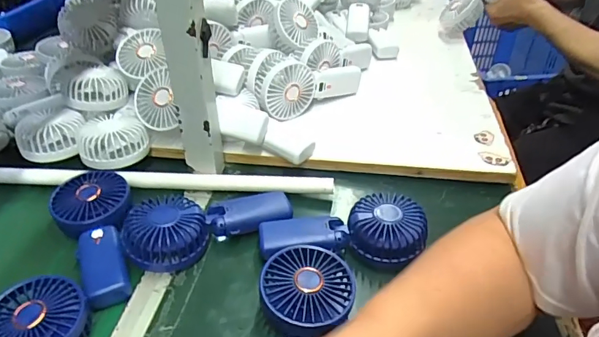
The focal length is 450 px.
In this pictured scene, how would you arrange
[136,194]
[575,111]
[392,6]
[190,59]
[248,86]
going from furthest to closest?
[392,6], [575,111], [248,86], [136,194], [190,59]

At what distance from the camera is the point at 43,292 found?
1.380ft

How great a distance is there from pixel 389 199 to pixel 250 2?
417mm

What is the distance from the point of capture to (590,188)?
0.291 m

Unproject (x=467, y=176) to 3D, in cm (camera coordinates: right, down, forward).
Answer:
(21.9, 1.1, 59.1)

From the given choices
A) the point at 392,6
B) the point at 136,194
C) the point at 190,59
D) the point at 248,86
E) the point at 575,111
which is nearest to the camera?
the point at 190,59

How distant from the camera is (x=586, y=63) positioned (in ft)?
2.610

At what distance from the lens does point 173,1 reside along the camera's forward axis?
0.442m

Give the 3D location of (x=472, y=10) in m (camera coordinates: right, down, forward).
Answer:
(0.344, -0.314, 0.901)

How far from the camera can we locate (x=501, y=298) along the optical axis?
0.342m

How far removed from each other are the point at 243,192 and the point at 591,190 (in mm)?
385

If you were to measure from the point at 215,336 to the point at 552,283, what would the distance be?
0.937ft

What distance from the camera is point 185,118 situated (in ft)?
1.765

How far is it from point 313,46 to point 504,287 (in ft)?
1.545

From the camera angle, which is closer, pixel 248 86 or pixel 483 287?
pixel 483 287

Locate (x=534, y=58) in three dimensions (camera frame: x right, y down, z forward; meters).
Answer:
(0.920, -0.431, 1.773)

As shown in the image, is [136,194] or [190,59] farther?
[136,194]

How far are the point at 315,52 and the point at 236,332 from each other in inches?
17.29

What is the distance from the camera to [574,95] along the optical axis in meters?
0.909

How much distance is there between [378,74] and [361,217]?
1.408 feet

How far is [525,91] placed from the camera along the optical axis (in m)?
1.129

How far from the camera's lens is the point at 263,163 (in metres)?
0.620

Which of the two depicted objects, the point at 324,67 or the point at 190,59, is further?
the point at 324,67
